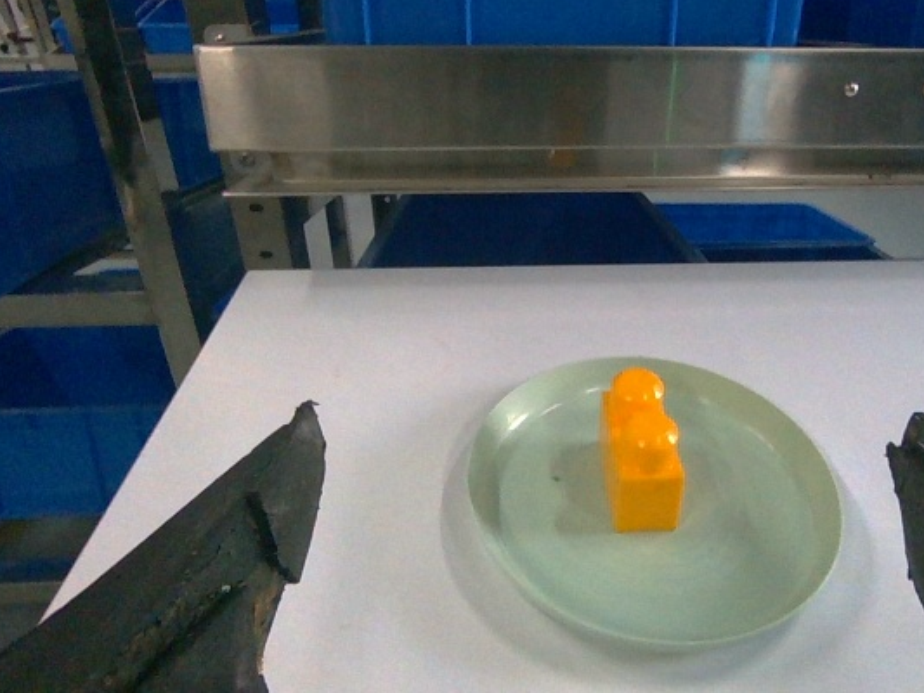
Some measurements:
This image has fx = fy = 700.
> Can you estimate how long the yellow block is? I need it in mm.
close to 77 mm
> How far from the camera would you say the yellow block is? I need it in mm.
The yellow block sits about 310 mm away.
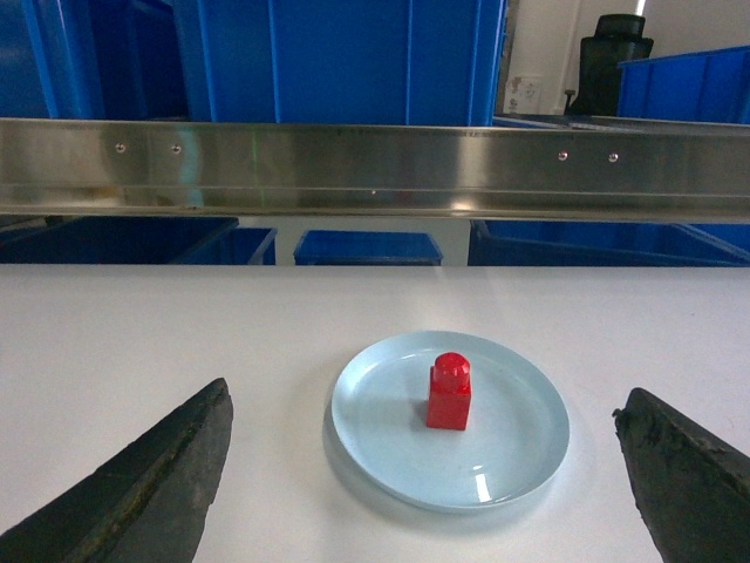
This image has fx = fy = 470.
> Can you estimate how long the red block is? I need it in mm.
close to 60 mm
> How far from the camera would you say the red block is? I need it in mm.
The red block sits about 346 mm away.
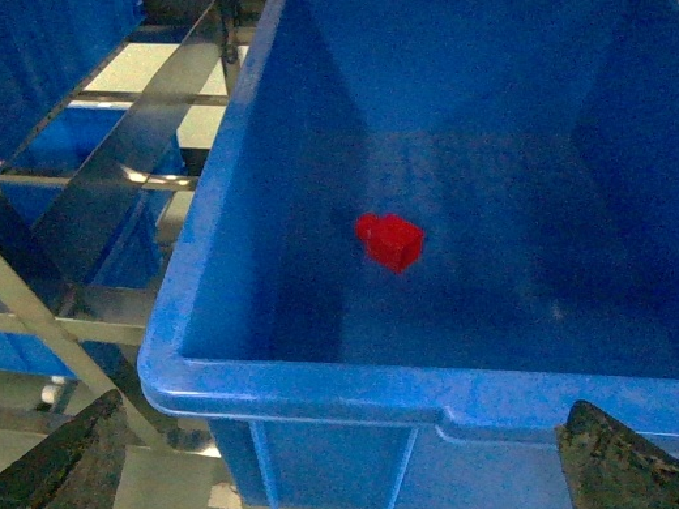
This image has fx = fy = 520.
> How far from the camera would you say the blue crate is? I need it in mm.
The blue crate sits about 186 mm away.
